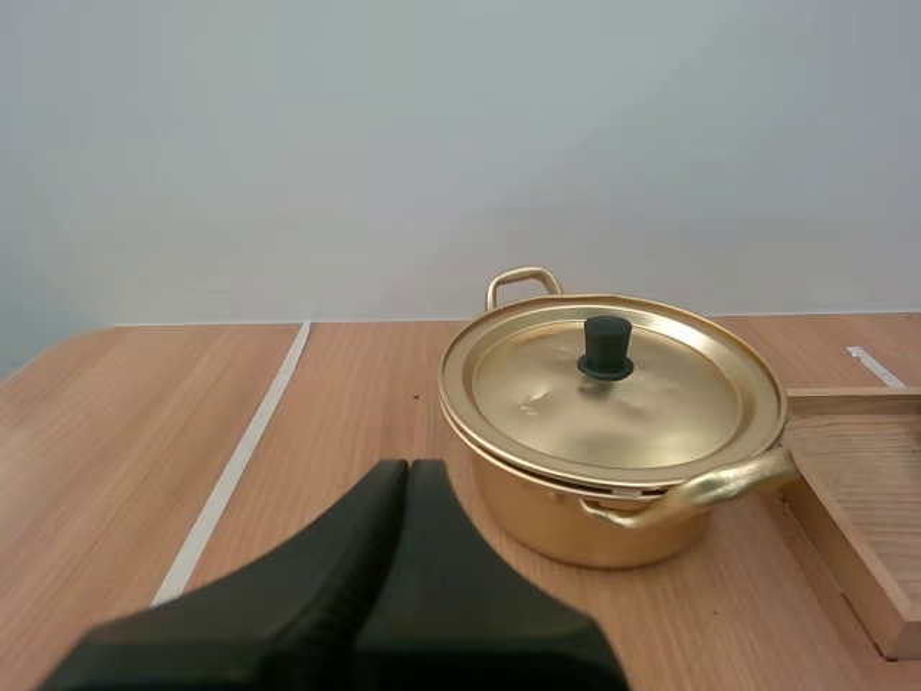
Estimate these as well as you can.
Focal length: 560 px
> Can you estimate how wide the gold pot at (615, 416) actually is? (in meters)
roughly 0.157 m
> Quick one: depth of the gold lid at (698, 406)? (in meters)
0.262 m or so.
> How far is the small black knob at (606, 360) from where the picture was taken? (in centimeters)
It's about 27.6 cm away.
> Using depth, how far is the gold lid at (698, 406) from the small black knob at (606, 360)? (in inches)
That's roughly 1.9 in.
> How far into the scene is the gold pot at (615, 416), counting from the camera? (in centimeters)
25.7 cm, roughly.
